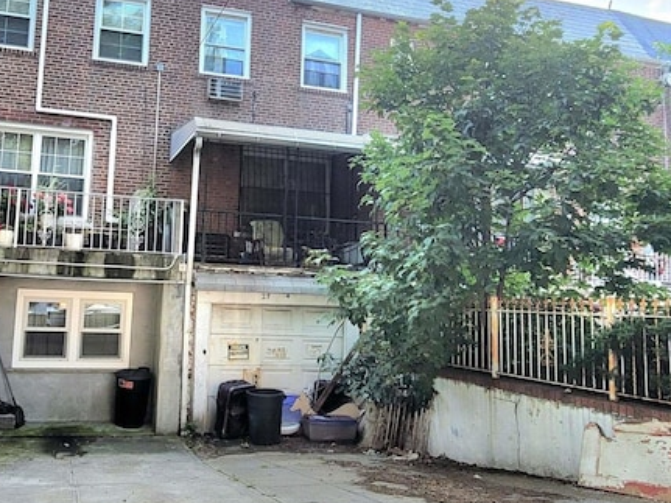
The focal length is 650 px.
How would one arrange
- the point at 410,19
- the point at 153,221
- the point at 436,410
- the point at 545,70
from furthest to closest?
the point at 410,19, the point at 153,221, the point at 436,410, the point at 545,70

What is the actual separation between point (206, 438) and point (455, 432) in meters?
4.01

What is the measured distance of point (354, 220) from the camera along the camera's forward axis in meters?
12.4

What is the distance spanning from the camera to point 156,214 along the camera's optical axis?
10919 millimetres

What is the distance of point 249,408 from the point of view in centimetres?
1003

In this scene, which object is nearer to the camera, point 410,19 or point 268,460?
point 268,460

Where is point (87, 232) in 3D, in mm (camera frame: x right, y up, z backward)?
(-4218, 319, -11032)

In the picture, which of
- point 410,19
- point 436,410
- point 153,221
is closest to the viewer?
point 436,410

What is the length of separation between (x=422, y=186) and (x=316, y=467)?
3.58 meters

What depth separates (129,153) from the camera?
1199 centimetres

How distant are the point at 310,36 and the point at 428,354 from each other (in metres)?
8.23

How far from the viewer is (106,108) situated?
12.0 metres

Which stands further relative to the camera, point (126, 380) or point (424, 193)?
point (126, 380)

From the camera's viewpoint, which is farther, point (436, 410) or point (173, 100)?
point (173, 100)

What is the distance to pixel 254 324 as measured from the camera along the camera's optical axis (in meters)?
11.2

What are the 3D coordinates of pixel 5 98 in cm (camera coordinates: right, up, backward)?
(-587, 271, -1144)

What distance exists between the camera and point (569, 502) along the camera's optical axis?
18.2ft

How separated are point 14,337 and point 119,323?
1.62 m

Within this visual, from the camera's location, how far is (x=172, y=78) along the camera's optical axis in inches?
490

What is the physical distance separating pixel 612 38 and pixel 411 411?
5537mm

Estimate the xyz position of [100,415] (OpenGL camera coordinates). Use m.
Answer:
(-3.90, -2.71, -10.80)

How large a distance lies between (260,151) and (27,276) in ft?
16.2

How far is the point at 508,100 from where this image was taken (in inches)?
300
